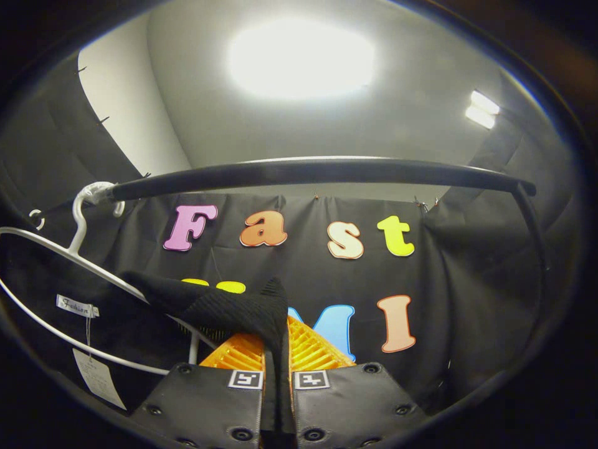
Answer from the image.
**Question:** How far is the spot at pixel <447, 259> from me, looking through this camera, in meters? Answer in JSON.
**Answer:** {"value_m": 0.779}

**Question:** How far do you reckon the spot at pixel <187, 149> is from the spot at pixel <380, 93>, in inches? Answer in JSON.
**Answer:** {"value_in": 96.7}

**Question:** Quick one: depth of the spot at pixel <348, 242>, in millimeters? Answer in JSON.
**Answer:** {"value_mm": 941}

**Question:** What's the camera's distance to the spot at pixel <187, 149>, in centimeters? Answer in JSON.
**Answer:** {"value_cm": 222.9}

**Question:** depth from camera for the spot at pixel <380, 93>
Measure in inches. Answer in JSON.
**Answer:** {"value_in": 56.7}

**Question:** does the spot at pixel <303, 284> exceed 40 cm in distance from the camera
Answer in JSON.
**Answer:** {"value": true}

